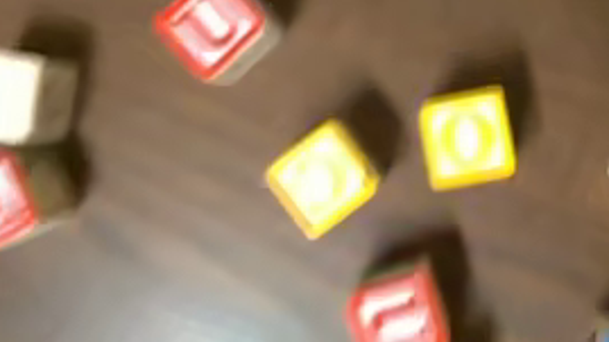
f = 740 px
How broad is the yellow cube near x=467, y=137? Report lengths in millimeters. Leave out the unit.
31
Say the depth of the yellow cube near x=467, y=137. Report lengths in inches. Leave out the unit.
10.2
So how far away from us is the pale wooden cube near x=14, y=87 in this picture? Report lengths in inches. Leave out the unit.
10.5
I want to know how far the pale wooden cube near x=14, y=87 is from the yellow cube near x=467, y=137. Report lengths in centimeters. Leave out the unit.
16.6
